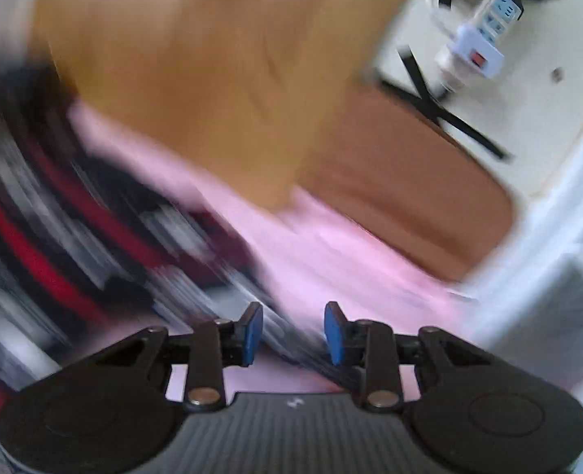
pixel (101, 136) depth (cm): 32.8
pixel (247, 244) depth from viewpoint (cm): 31.3
pixel (282, 283) observed depth (cm): 29.5
larger camera distance pixel (209, 288) or pixel (534, 168): pixel (534, 168)
camera-to-pixel (431, 39) distance (cm): 33.2
